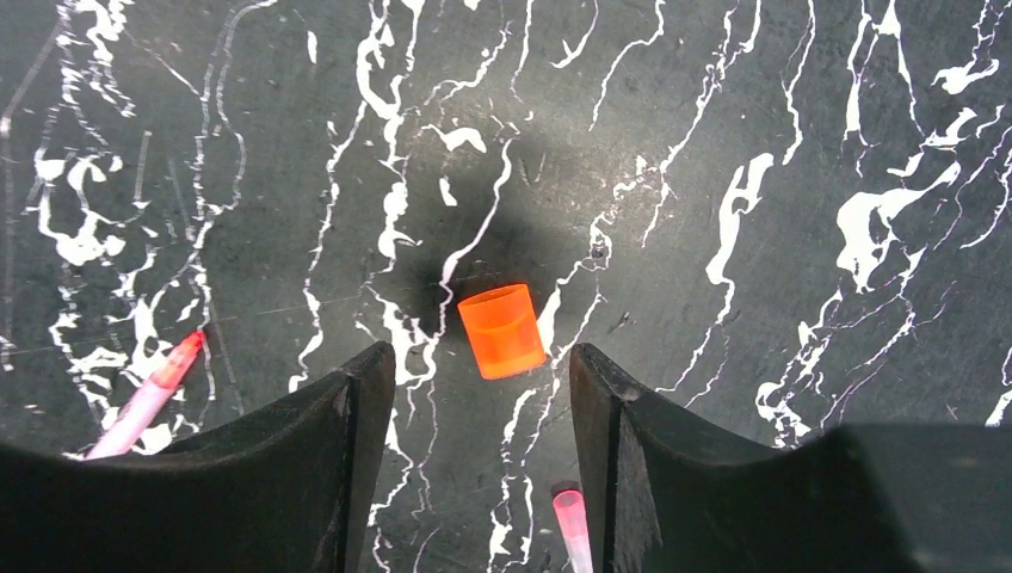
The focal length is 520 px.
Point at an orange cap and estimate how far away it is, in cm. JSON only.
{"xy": [497, 310], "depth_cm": 19.0}
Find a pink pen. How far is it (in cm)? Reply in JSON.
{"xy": [156, 390], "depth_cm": 19.9}
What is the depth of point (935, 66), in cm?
18.9
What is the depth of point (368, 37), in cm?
18.2
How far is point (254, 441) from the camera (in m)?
0.076
